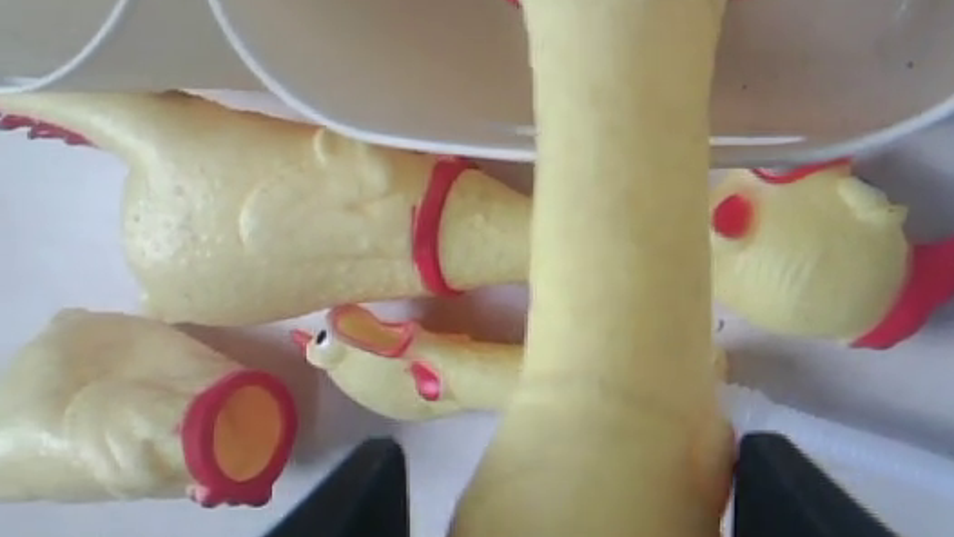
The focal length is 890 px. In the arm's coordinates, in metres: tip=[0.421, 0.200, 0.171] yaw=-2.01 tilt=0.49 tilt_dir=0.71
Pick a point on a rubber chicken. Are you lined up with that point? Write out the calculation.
Rubber chicken: pixel (817, 262)
Spot straight below the gripper: (565, 498)
Gap right in the picture ≈ 0.005 m
Gap up in the picture ≈ 0.010 m
Picture right, in the arm's axes = (cos(yaw), sin(yaw)) = (cos(-2.01), sin(-2.01)) = (-0.425, -0.905)
Picture up, in the arm's axes = (-sin(yaw), cos(yaw)) = (0.905, -0.425)
Move = gap right × picture right + gap up × picture up = 0.005 × (-0.425, -0.905) + 0.010 × (0.905, -0.425) = (0.007, -0.009) m
Target = tip + move = (0.421, 0.200) + (0.007, -0.009) = (0.428, 0.191) m
Distance to move = √(0.007² + (-0.009)²) = 0.011 m
Lined up (within 0.02 m)? 0.011 < 0.02, so yes
